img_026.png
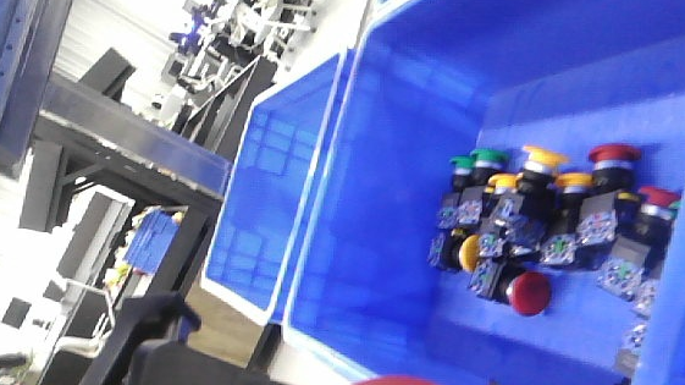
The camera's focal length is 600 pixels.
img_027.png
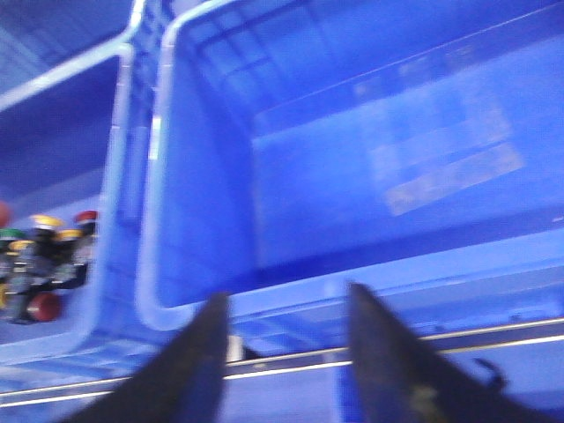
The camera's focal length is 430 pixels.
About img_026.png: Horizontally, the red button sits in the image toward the right.
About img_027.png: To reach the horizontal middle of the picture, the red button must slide right.
